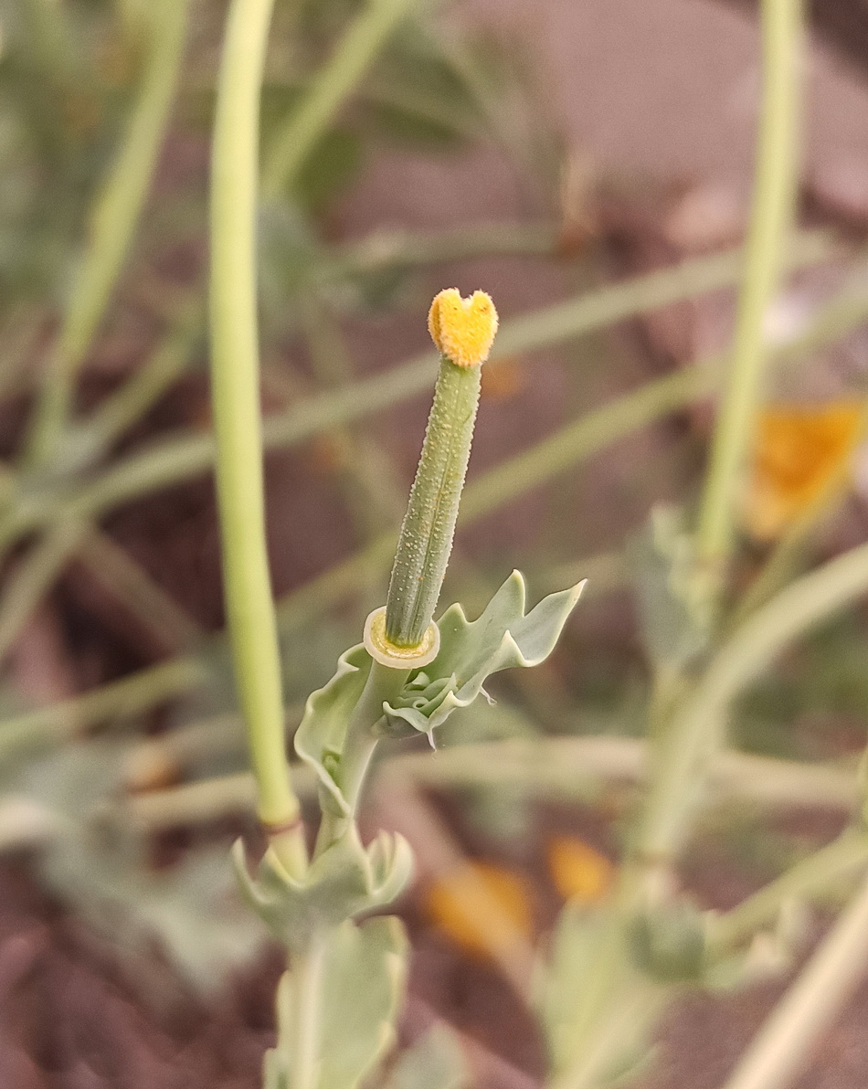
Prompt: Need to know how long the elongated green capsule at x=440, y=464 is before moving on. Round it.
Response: approximately 4 cm

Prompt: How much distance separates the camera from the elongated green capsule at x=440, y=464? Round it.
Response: approximately 17 cm

